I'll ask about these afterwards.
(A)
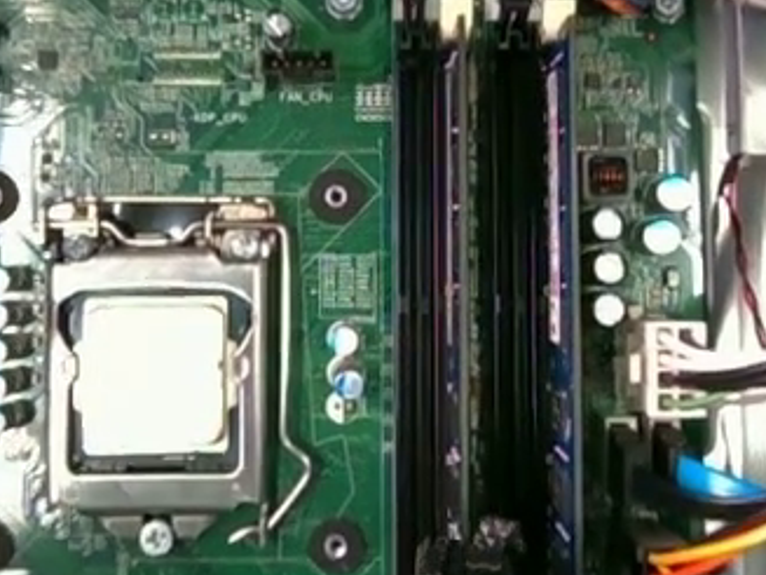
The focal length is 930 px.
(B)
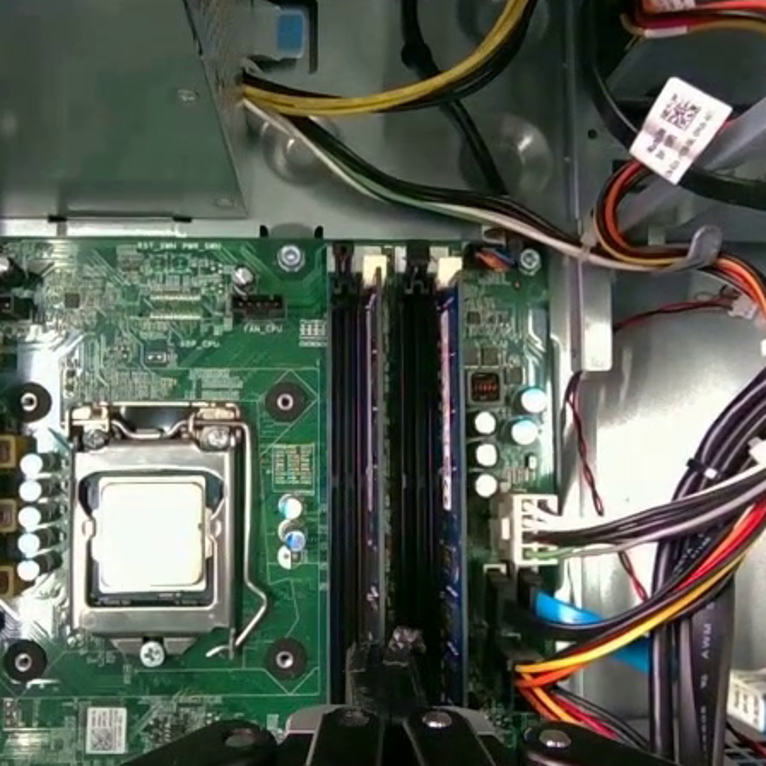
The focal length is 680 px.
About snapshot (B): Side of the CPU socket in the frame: left.
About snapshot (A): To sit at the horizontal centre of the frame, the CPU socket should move right.
